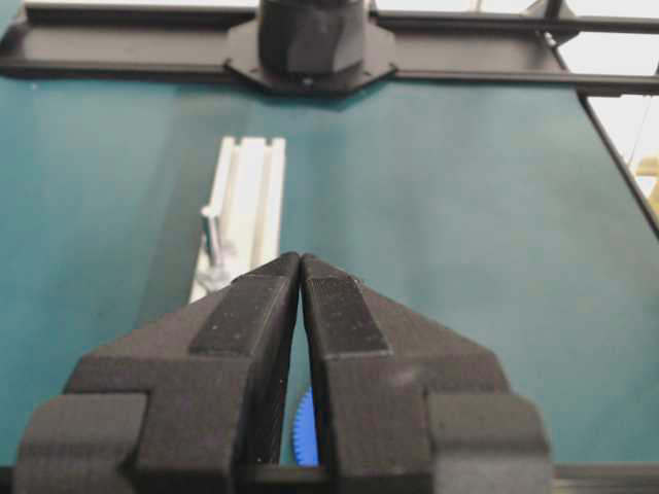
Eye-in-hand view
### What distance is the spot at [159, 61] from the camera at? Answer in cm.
about 81.4cm

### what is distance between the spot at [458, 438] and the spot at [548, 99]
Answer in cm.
about 80.2cm

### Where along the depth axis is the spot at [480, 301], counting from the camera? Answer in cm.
about 51.8cm

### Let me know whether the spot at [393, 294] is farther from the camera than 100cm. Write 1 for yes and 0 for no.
0

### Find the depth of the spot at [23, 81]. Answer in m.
about 0.809m

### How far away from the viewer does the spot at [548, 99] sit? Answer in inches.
about 31.8in

